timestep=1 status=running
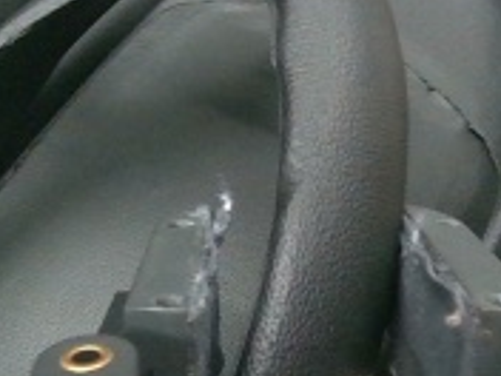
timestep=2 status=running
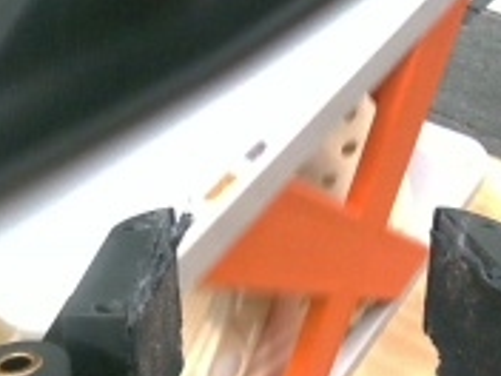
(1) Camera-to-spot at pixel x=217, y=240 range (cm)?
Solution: In this image, the depth of the spot at pixel x=217, y=240 is roughly 13.6cm.
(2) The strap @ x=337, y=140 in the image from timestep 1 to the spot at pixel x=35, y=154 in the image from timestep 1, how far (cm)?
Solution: The distance from the strap @ x=337, y=140 in the image from timestep 1 to the spot at pixel x=35, y=154 in the image from timestep 1 is 10.0cm.
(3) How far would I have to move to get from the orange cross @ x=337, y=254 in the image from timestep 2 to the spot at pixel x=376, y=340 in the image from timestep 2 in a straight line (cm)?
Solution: The distance separating the orange cross @ x=337, y=254 in the image from timestep 2 and the spot at pixel x=376, y=340 in the image from timestep 2 is roughly 10.6cm.
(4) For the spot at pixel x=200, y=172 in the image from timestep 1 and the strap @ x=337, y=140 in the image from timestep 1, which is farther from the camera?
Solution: Of the spot at pixel x=200, y=172 in the image from timestep 1 and the strap @ x=337, y=140 in the image from timestep 1, the one sitting further away is the spot at pixel x=200, y=172 in the image from timestep 1.
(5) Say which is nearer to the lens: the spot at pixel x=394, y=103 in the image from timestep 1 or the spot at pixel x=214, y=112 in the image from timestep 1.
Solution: Between the spot at pixel x=394, y=103 in the image from timestep 1 and the spot at pixel x=214, y=112 in the image from timestep 1, the lens is nearest to the spot at pixel x=394, y=103 in the image from timestep 1.
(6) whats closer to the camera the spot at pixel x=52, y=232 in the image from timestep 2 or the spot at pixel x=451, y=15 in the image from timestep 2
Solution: Between the spot at pixel x=52, y=232 in the image from timestep 2 and the spot at pixel x=451, y=15 in the image from timestep 2, the lens is nearest to the spot at pixel x=52, y=232 in the image from timestep 2.
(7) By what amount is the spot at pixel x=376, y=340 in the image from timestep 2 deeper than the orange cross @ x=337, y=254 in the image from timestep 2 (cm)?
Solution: The depth offset of the spot at pixel x=376, y=340 in the image from timestep 2 relative to the orange cross @ x=337, y=254 in the image from timestep 2 is 8.7cm.
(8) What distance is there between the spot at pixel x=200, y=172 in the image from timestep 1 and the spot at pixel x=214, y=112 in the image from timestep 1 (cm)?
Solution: Taking depth into account, the spot at pixel x=200, y=172 in the image from timestep 1 and the spot at pixel x=214, y=112 in the image from timestep 1 are 1.8cm apart.
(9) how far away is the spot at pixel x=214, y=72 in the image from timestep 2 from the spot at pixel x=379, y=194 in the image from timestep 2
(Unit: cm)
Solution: The Euclidean distance from the spot at pixel x=379, y=194 in the image from timestep 2 to the spot at pixel x=214, y=72 in the image from timestep 2 measures 8.1cm.
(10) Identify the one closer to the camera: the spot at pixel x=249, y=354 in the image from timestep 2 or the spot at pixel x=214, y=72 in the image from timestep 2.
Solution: When the spot at pixel x=249, y=354 in the image from timestep 2 and the spot at pixel x=214, y=72 in the image from timestep 2 are compared by distance to the camera, the closer is the spot at pixel x=214, y=72 in the image from timestep 2.
